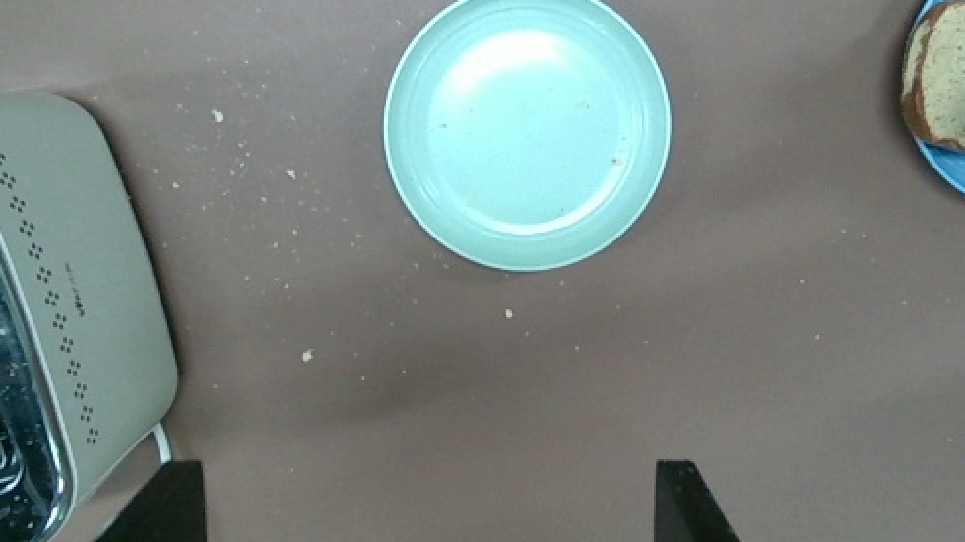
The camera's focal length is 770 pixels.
Side of the blue plate at pixel x=528, y=115 with respect to the end effector: left or right? Answer: right
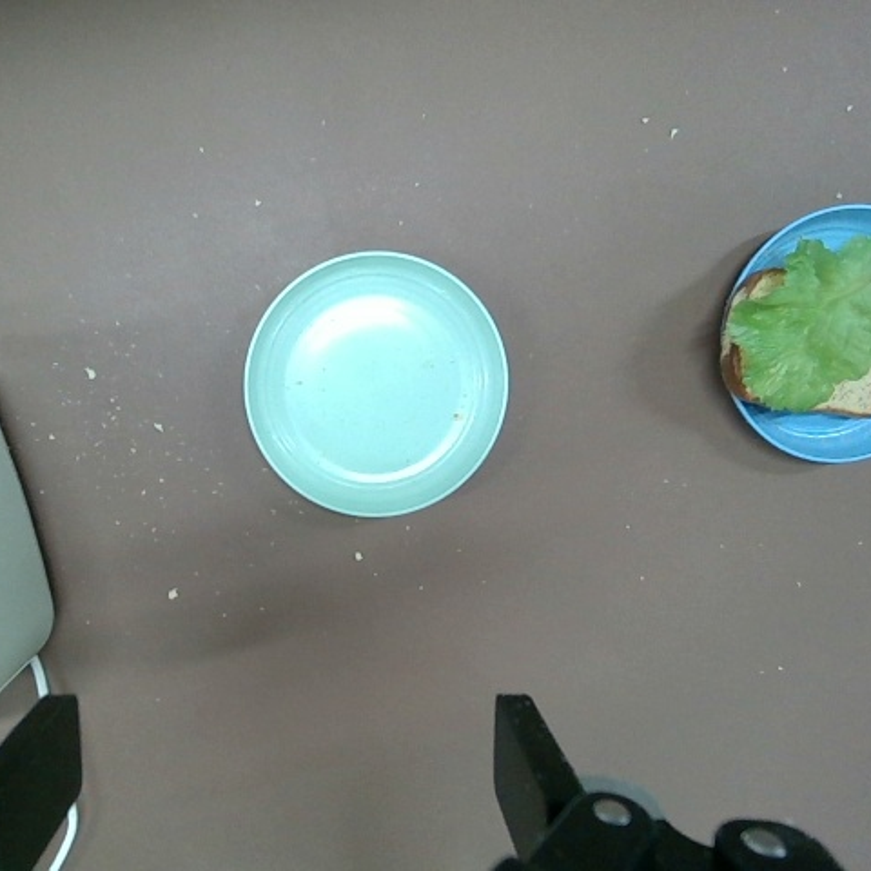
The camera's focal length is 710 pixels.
Side of the blue plate at pixel x=374, y=372 with respect to the end effector: left or right? Answer: right
